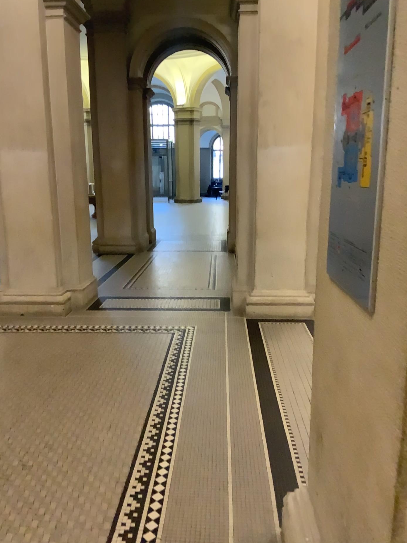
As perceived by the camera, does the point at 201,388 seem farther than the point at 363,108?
Yes

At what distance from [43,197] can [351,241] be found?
4249 millimetres

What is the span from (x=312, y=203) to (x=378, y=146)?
402cm

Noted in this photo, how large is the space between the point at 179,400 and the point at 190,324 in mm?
1519

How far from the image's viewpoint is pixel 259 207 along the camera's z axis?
15.6 feet

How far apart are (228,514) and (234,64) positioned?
4.08m

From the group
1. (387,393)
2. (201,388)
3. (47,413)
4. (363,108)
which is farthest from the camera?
(201,388)

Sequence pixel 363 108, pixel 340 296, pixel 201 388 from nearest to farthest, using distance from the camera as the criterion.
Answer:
1. pixel 363 108
2. pixel 340 296
3. pixel 201 388

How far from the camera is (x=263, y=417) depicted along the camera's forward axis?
2.91 metres

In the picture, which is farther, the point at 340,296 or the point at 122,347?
the point at 122,347

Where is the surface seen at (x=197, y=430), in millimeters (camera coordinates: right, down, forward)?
(-36, 936, 2767)

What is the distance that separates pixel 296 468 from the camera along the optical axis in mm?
2438

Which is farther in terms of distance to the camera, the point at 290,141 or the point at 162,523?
the point at 290,141

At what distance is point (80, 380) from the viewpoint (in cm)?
342

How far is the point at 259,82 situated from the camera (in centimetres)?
462

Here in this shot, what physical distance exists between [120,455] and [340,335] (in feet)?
5.38

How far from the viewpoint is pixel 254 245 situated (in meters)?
4.83

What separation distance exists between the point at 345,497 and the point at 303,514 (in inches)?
21.7

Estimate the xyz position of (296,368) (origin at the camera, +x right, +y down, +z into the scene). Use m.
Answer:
(0.71, 0.75, 3.61)

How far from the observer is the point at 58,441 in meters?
2.63

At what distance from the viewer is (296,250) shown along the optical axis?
16.3 ft

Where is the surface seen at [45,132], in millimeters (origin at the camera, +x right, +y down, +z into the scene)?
(-1608, -1407, 4751)

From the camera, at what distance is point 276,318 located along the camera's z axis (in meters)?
4.84
